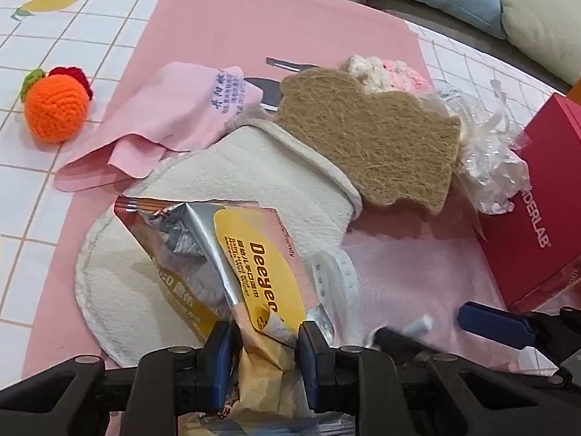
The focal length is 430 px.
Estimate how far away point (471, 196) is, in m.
0.240
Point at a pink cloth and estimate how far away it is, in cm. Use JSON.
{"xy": [183, 111], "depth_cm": 25.4}
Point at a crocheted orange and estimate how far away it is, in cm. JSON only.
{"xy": [56, 111], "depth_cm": 22.0}
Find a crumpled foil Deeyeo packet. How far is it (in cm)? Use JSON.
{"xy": [246, 272], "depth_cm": 13.7}
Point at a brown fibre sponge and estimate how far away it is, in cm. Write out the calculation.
Pixel: (371, 134)
Endpoints: (277, 111), (456, 171)
Apparent size = √((456 − 277)² + (171 − 111)²) = 189 px
Physical size ≈ 11.4 cm
Distance from the camera = focal length × physical size ÷ apparent size = 430 × 11.4 ÷ 189 = 25.9 cm
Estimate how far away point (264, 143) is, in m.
0.244
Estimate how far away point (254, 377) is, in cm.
12.2
